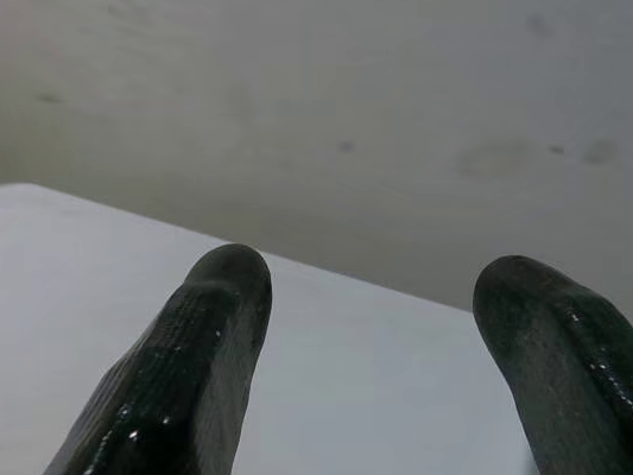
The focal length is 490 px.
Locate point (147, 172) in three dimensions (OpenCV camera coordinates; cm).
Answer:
(-29.5, -11.4, 86.0)

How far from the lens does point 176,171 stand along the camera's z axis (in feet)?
2.75

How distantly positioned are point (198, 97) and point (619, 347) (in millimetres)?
800

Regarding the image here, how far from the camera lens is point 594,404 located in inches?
2.39

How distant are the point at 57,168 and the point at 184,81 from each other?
1.160 feet

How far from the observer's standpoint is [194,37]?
77.1cm

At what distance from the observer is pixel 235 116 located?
78.3cm

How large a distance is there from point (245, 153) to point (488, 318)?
0.73 metres

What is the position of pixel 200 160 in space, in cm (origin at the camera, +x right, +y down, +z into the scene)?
(-19.3, -12.8, 81.7)

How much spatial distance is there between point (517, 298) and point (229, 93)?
0.75 metres

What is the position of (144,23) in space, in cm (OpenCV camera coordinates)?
(-27.8, -34.7, 78.9)

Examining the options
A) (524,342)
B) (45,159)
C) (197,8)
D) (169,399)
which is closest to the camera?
(169,399)

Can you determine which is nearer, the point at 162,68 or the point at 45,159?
the point at 162,68

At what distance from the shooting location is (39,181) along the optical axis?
99.8 cm

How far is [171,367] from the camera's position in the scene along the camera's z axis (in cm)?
6.2

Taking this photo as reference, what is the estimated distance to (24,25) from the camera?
2.912 feet

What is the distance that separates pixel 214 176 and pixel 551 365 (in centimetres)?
78.2

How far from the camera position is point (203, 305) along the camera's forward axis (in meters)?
0.07

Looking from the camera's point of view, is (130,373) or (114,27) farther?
(114,27)

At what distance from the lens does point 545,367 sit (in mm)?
74

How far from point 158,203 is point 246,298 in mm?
835

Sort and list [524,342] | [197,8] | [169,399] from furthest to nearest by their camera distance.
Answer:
1. [197,8]
2. [524,342]
3. [169,399]
